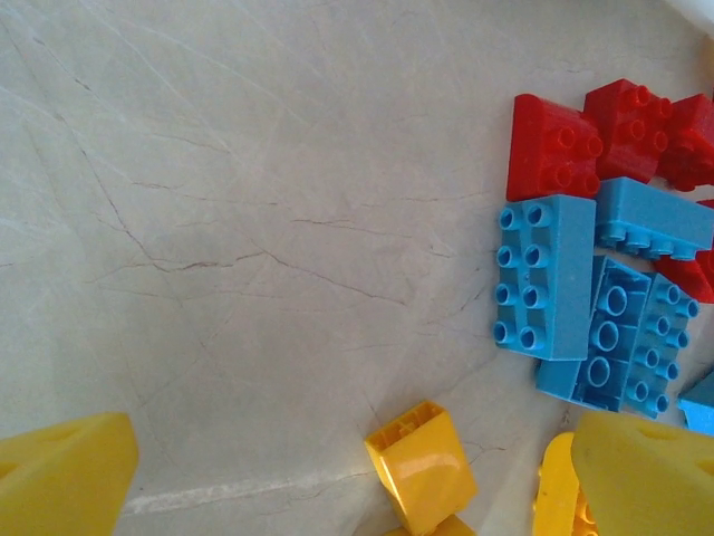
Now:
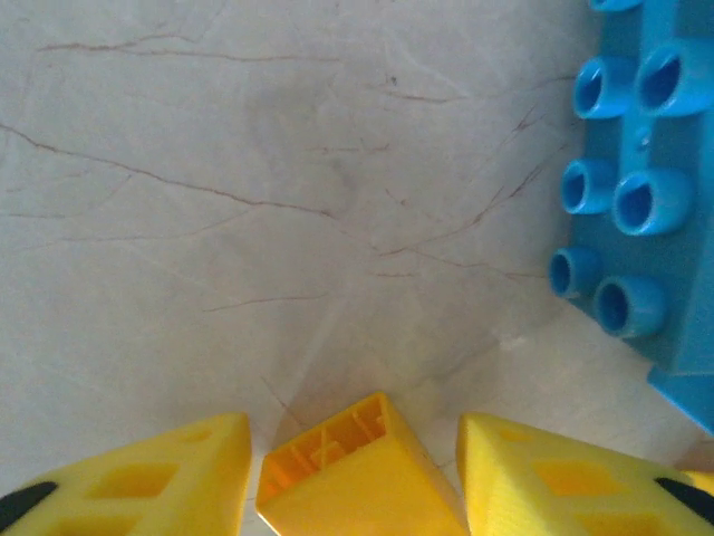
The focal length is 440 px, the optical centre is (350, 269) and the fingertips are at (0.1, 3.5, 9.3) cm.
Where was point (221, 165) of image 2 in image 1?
[360, 277]
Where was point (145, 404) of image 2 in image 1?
[299, 409]
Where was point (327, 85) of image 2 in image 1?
[406, 247]
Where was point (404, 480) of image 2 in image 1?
[448, 436]
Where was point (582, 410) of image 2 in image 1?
[510, 409]
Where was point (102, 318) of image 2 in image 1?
[288, 355]
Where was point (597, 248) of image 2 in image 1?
[512, 320]
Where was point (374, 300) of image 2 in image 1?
[419, 347]
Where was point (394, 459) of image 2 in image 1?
[442, 423]
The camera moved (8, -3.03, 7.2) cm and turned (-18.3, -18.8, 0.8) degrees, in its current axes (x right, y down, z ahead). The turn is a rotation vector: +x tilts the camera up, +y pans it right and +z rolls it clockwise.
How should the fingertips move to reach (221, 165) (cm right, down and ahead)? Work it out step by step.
Same point in image 1: (360, 277)
Lens distortion: small
Without the rotation = (360, 277) rotated by (18.3, 18.8, -0.8) degrees = (516, 125)
Disparity in x = 516 - 221 = 295 px
Pixels from centre = 516 - 350 = 166 px
Depth = (focal length * move right - pixels from centre * move ahead) / disparity = (440 * 8 - 166 * 7.2) / 295 = (3520 - 1195.2) / 295 = 2324.8 / 295 = 7.9 cm
Right of the camera = (x - centre x) * depth / focal length = (221 - 350) * 7.9 / 440 = -2.3 cm
Down from the camera = (y - centre y) * depth / focal length = (165 - 269) * 7.9 / 440 = -1.9 cm
From the fingertips = (right, down, depth) - fingertips = (-2.3, -1.9, 7.9) - (0.1, 3.5, 9.3) = (-2.4, -5.4, -1.4) cm
Would the fingertips close on that exact spot? no
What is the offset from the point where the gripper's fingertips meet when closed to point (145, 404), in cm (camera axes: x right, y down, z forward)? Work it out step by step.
Same point in image 1: (299, 409)
Lens distortion: small
Without the rotation = (299, 409) rotated by (18.3, 18.8, -0.8) degrees = (446, 264)
Disparity in x = 446 - 145 = 301 px
Pixels from centre = 446 - 350 = 96 px
Depth = (focal length * move right - pixels from centre * move ahead) / disparity = (440 * 8 - 96 * 7.2) / 301 = (3520 - 691.2) / 301 = 2828.8 / 301 = 9.4 cm
Right of the camera = (x - centre x) * depth / focal length = (145 - 350) * 9.4 / 440 = -4.4 cm
Down from the camera = (y - centre y) * depth / focal length = (404 - 269) * 9.4 / 440 = 2.9 cm
From the fingertips = (right, down, depth) - fingertips = (-4.4, 2.9, 9.4) - (0.1, 3.5, 9.3) = (-4.5, -0.6, 0.1) cm
Would the fingertips close on that exact spot? maybe
